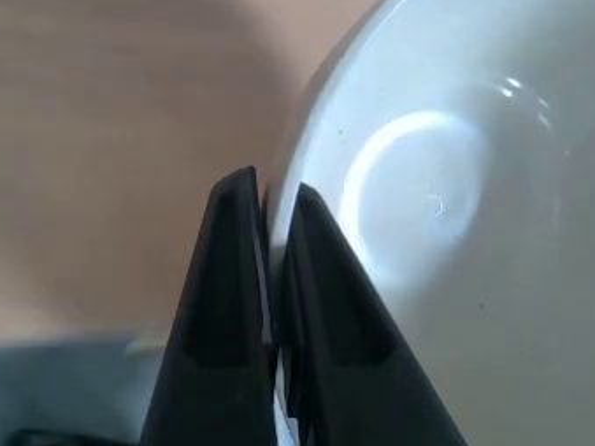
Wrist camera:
Relative to the camera, point <144, 76> sits at a depth of 17.0 cm.
In camera coordinates, point <513, 130> has a depth of 16.1 cm.
Measured from the camera, point <43, 13> is 15.0 cm away.
The picture puts point <165, 95> at a depth of 17.4 cm.
